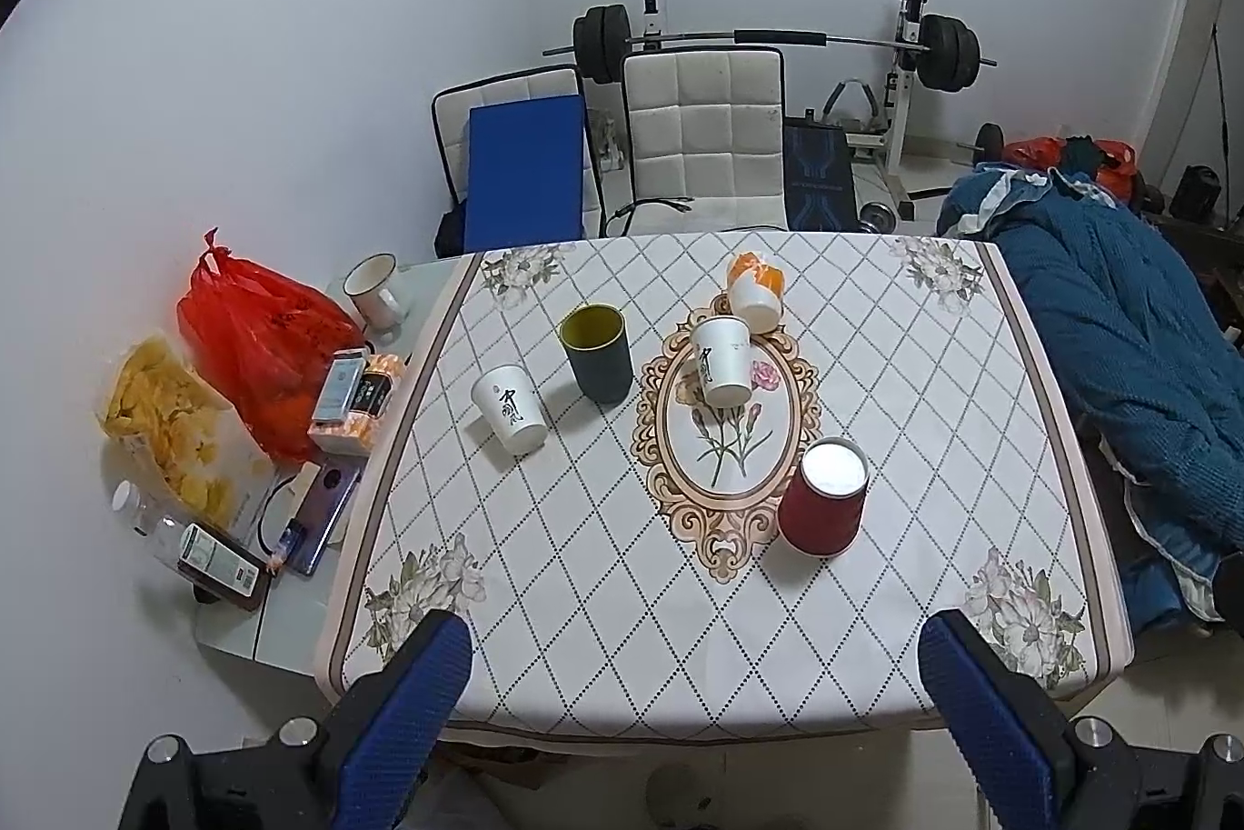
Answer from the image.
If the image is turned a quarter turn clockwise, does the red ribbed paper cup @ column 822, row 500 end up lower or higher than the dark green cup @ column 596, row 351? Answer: Lower
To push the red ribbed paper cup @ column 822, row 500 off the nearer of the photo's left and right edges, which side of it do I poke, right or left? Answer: Left
